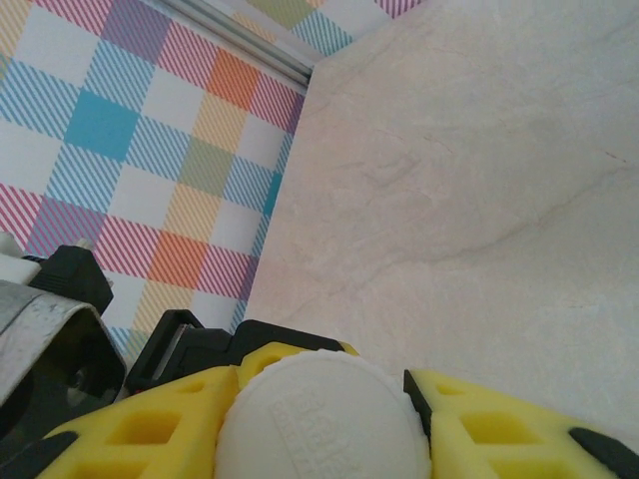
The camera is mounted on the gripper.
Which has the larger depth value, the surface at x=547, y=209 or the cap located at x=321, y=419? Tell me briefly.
The more distant is the surface at x=547, y=209.

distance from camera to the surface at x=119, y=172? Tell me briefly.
Estimated at 63.4 cm.

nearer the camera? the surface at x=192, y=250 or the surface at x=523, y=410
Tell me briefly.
The surface at x=523, y=410 sits closer.

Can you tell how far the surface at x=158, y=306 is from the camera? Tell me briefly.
Roughly 67.8 cm.

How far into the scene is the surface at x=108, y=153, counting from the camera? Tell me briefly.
Around 62.3 cm.

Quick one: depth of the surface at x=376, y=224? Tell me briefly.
Depth: 47.4 cm.

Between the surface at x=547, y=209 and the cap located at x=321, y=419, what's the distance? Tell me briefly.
Around 30.7 cm.

